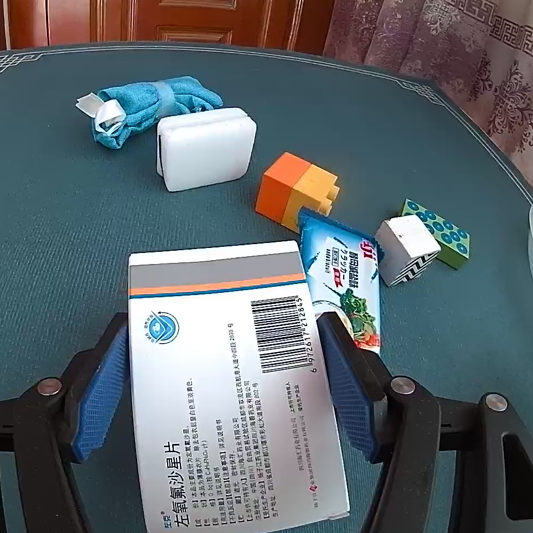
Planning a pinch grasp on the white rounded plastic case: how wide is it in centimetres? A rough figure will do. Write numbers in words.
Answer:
Six centimetres
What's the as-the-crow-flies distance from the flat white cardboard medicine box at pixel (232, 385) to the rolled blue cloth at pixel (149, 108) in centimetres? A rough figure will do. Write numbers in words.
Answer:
Twenty-one centimetres
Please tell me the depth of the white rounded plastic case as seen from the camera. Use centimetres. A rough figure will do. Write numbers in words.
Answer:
Twenty-one centimetres
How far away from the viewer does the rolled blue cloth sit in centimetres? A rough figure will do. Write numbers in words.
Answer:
Twenty-four centimetres
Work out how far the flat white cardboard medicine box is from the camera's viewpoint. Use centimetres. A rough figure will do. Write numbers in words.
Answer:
Ten centimetres
